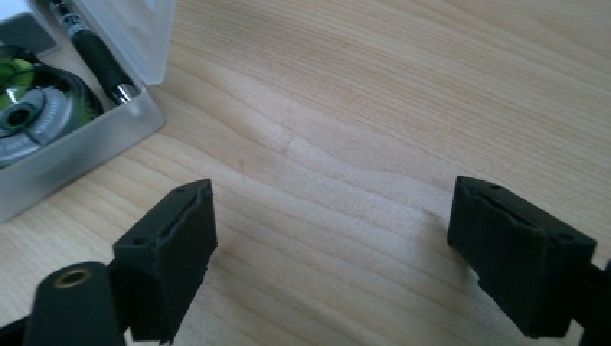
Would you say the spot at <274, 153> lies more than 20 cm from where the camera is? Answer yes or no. No.
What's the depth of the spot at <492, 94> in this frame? 13.0 cm.
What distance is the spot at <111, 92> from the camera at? 13.0 cm.
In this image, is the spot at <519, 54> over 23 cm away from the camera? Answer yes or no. No.
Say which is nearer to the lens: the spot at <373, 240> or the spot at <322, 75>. The spot at <373, 240>.
